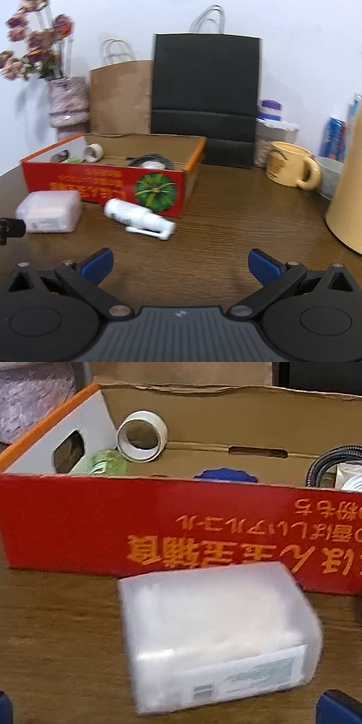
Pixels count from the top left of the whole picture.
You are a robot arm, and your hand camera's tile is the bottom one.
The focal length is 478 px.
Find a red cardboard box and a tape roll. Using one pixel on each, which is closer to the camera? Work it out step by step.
Red cardboard box: at (232, 541), depth: about 26.5 cm
Tape roll: at (141, 435), depth: about 46.2 cm
Depths: 26.5 < 46.2
Closer: red cardboard box
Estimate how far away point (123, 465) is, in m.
0.38
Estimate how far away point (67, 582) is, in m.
0.30
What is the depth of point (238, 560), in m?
0.27
